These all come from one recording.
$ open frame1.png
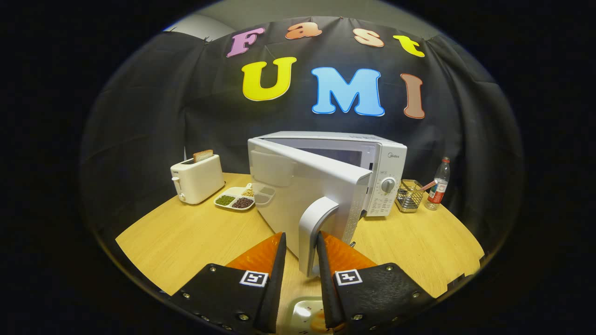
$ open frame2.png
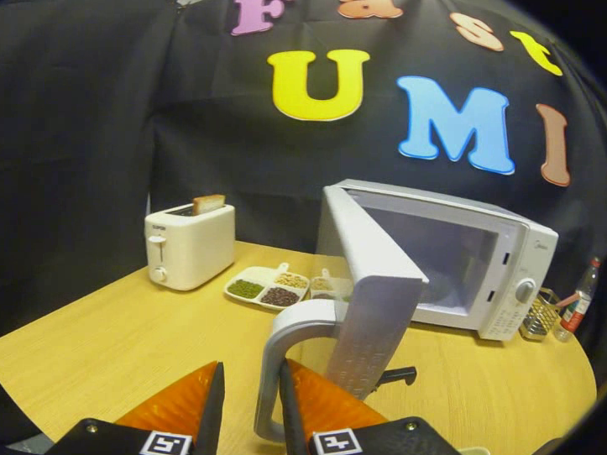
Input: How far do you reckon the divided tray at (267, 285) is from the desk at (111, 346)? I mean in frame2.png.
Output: approx. 32.6 cm
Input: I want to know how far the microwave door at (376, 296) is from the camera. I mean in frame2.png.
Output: approx. 10.4 cm
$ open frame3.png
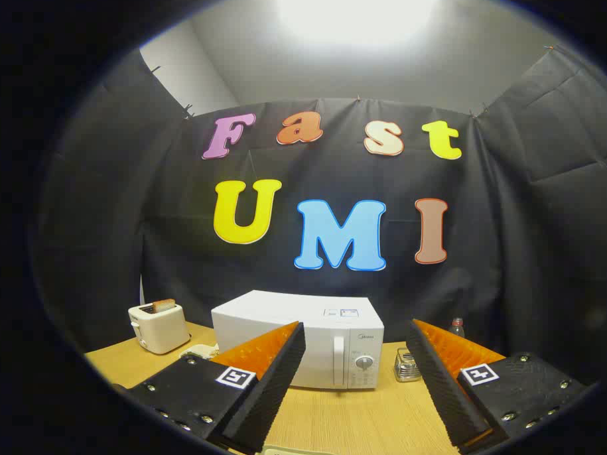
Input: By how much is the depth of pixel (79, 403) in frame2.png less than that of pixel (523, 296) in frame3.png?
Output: 26.1 cm
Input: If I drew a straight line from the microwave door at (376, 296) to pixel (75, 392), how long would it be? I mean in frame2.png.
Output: approx. 37.1 cm
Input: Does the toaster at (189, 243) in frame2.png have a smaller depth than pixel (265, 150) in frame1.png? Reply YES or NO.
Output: NO
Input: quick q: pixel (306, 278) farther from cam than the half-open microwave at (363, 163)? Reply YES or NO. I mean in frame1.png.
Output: NO
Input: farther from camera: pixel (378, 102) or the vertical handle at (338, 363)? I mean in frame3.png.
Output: pixel (378, 102)
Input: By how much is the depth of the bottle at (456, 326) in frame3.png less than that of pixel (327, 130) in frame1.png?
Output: 30.6 cm
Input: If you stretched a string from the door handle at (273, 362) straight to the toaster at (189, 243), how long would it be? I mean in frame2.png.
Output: approx. 39.8 cm
